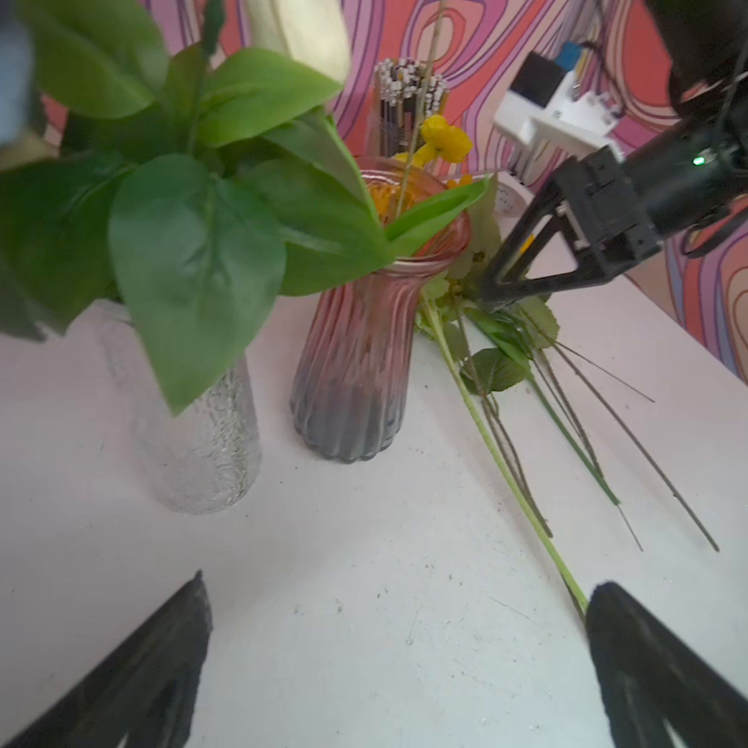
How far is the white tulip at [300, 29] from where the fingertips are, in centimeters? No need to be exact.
15 centimetres
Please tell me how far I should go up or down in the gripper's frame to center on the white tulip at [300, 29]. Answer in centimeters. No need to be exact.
up 12 centimetres
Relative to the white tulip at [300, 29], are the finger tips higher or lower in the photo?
lower
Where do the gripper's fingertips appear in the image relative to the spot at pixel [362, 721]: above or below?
above
